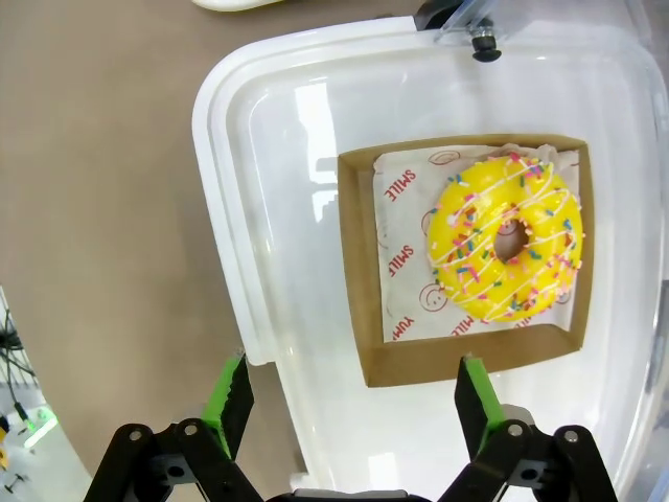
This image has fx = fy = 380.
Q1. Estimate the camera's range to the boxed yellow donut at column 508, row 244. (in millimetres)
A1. Relative to the camera, the boxed yellow donut at column 508, row 244 sits at a depth of 204 millimetres.

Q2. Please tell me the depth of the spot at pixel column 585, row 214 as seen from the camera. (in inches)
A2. The camera is separated from the spot at pixel column 585, row 214 by 7.2 inches.

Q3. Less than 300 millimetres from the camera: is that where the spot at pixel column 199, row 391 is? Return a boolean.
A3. true

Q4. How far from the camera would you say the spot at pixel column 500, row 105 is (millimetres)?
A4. The spot at pixel column 500, row 105 has a depth from the camera of 195 millimetres.

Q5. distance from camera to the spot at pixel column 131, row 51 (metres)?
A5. The spot at pixel column 131, row 51 lies at roughly 0.198 metres from the camera.

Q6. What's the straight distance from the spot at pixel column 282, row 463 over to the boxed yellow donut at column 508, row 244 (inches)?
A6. The real-world distance between the spot at pixel column 282, row 463 and the boxed yellow donut at column 508, row 244 is approximately 9.1 inches.

